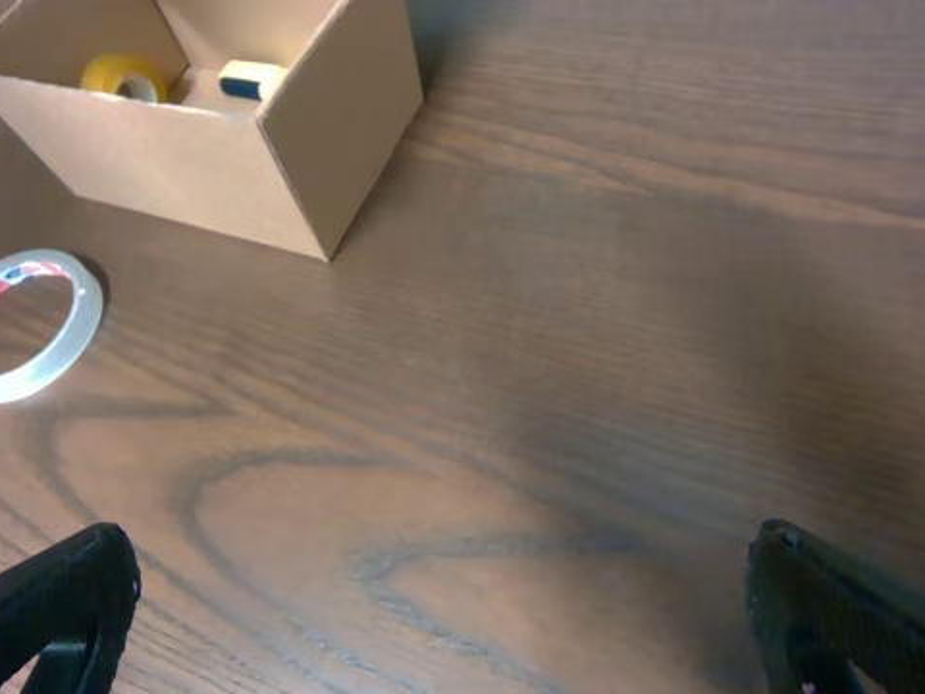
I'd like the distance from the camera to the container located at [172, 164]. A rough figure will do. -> 31cm
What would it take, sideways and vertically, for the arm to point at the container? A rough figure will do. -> Left: 13cm, then up: 2cm
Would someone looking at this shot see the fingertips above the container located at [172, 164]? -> No
